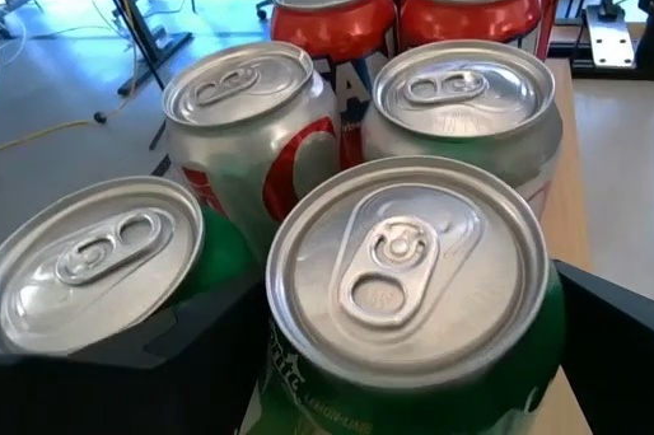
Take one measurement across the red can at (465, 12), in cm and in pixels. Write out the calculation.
True size ~ 6.1 cm
Opposite edges: (402, 10), (541, 16)
Apparent size = sqrt((541 - 402)**2 + (16 - 10)**2) = 139 px
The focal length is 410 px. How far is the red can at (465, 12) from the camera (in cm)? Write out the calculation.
Depth = focal length * true size / apparent size = 410 * 6.1 / 139 = 18.0 cm
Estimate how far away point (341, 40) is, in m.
0.189
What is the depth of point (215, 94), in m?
0.144
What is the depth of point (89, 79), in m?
2.405
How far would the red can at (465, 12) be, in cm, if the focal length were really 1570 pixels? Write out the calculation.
Depth = focal length * true size / apparent size = 1570 * 6.1 / 139 = 68.9 cm
